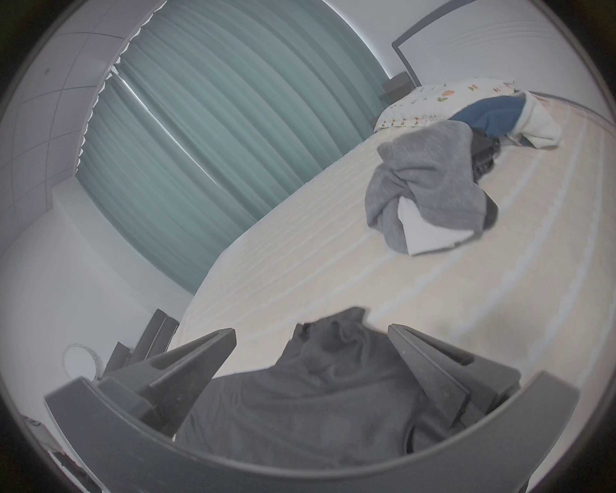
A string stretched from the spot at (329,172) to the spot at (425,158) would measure 751mm.
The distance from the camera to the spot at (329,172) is 879mm.
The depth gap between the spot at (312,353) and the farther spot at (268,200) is 1212mm.
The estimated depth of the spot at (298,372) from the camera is 203mm.
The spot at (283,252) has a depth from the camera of 528mm.
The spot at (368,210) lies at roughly 316mm from the camera.
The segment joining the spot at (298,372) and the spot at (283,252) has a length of 368mm.
